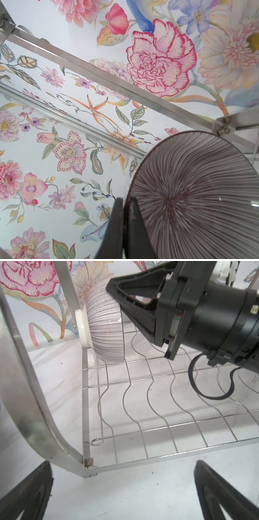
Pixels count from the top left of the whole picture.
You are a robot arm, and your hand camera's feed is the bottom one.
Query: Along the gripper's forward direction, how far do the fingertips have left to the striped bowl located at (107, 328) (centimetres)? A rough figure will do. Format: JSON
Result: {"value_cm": 13}
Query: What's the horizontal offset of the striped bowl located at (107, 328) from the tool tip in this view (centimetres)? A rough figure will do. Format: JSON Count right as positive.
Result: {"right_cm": -2}
